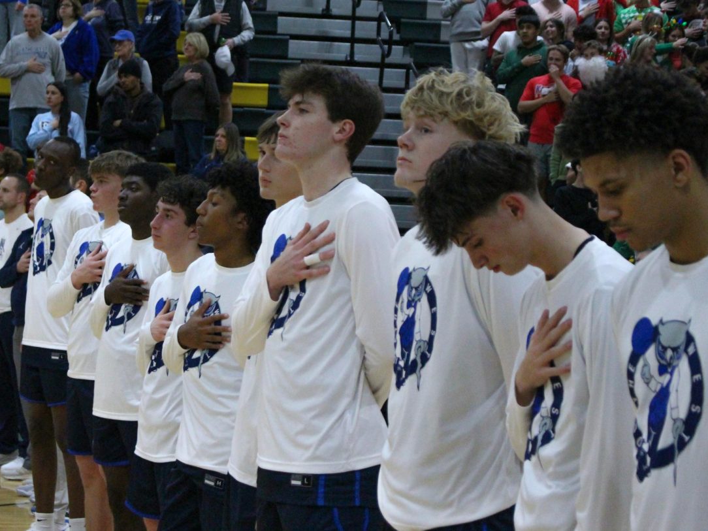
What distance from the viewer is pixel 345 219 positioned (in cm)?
310

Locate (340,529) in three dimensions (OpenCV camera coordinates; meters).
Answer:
(-0.04, 0.73, 3.03)

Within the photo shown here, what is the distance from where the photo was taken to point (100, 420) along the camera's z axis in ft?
15.7

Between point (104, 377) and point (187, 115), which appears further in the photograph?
point (187, 115)

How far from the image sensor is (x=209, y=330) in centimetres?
379

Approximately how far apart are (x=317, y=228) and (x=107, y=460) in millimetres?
2175

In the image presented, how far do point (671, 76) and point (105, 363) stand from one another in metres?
3.34

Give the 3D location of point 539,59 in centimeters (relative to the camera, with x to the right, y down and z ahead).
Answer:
(160, -177, 941)

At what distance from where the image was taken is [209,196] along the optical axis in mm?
4009

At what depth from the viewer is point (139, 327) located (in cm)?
475

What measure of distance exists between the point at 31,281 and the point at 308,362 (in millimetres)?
3467

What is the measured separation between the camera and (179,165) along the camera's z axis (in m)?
10.3

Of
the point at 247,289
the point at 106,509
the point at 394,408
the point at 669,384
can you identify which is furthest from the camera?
the point at 106,509

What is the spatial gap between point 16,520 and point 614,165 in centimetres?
547

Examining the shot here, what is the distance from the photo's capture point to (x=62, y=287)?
533 cm

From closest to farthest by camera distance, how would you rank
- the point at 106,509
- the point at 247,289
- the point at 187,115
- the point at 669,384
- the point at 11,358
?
the point at 669,384 < the point at 247,289 < the point at 106,509 < the point at 11,358 < the point at 187,115

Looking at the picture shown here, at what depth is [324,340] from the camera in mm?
3079

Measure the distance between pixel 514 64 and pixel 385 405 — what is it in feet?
20.1

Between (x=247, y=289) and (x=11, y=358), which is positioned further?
(x=11, y=358)

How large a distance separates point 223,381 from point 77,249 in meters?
2.03

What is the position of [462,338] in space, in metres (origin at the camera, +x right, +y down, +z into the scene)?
(0.26, 0.17, 2.59)

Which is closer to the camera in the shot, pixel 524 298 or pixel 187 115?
pixel 524 298

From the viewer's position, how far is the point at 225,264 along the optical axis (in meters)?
3.99
